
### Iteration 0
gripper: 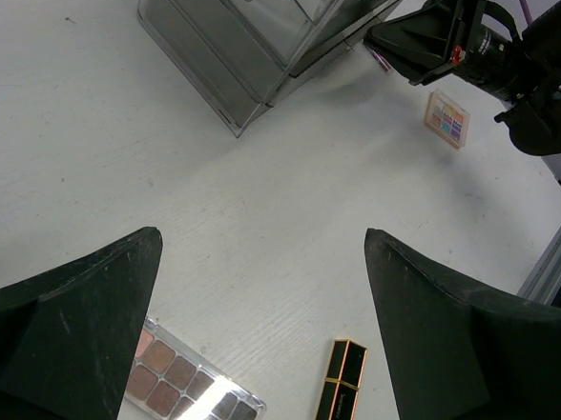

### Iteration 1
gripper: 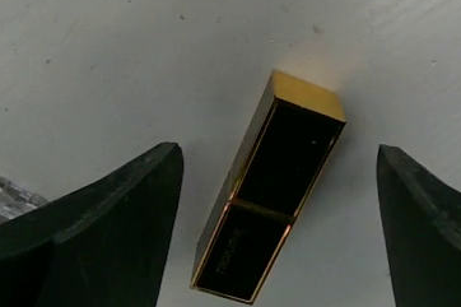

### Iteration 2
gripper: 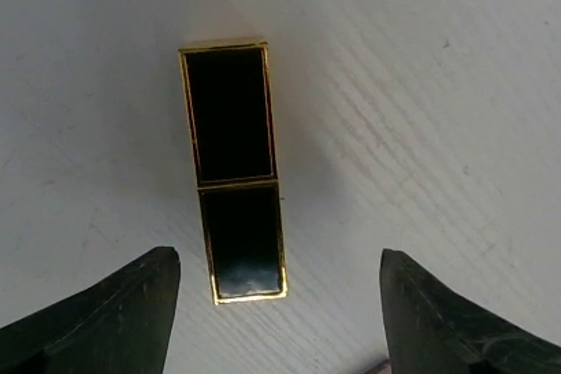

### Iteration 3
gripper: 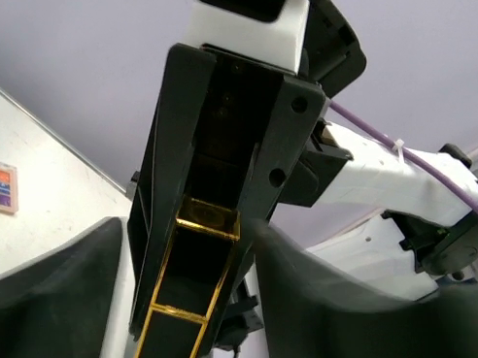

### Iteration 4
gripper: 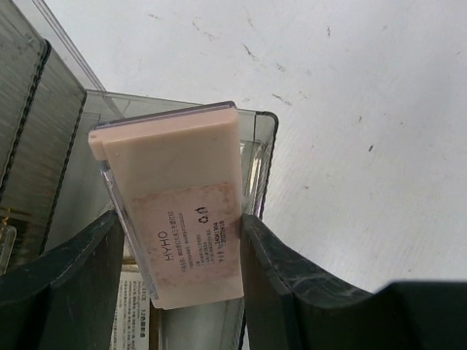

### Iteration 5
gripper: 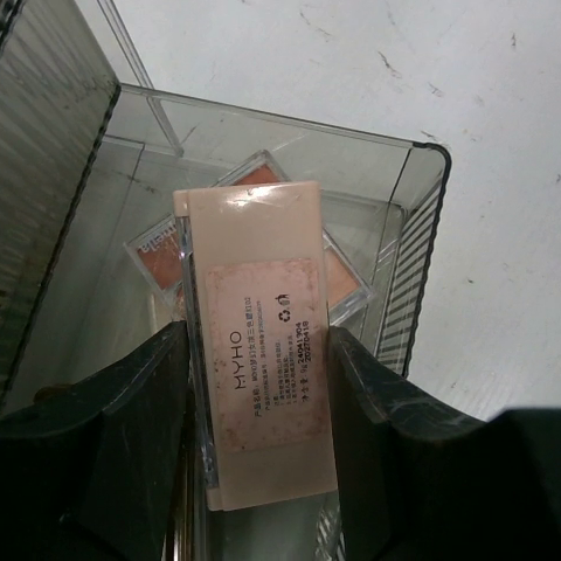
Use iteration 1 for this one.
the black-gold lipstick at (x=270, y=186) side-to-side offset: 0.2 cm left
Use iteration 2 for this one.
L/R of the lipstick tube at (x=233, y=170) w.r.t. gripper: left
